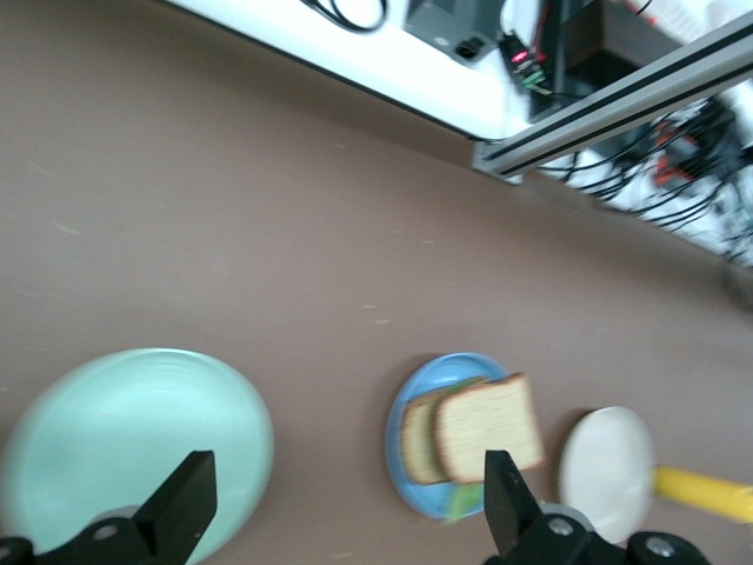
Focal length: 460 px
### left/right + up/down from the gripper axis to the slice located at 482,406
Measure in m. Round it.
right: 0.12, then down: 0.09

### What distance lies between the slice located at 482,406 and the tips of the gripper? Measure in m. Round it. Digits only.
0.34

